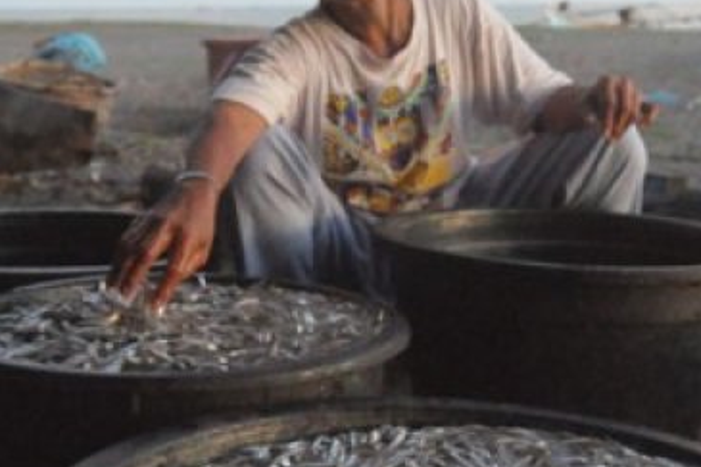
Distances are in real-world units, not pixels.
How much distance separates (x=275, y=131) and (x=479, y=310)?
3.75 feet

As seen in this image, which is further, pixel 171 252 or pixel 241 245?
pixel 241 245

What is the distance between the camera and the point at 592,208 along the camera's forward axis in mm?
4768

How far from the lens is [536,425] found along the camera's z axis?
295 centimetres

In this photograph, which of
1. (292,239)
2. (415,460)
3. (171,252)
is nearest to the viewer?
(415,460)

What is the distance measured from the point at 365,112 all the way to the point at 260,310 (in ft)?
3.97

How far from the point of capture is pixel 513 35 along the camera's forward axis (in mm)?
4948

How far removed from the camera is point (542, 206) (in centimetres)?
490

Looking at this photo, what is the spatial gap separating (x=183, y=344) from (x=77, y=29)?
35.1 meters

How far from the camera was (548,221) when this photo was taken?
4.60m

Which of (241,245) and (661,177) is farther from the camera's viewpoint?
(661,177)

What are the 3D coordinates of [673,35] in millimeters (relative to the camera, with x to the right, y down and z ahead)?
(8746, -5345, 36021)

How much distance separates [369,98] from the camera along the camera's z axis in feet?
15.7

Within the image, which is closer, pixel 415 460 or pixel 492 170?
pixel 415 460

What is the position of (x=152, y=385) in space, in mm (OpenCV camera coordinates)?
(-443, 340, 2939)

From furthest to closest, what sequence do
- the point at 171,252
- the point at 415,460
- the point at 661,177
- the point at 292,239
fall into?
1. the point at 661,177
2. the point at 292,239
3. the point at 171,252
4. the point at 415,460

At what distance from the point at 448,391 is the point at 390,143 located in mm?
1116

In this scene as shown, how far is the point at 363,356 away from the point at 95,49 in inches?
736

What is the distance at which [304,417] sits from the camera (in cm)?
289

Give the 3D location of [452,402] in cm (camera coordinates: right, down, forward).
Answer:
(24, 39, 303)

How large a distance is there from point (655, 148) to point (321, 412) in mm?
11025

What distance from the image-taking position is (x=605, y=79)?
4499mm

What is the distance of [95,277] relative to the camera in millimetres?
4120
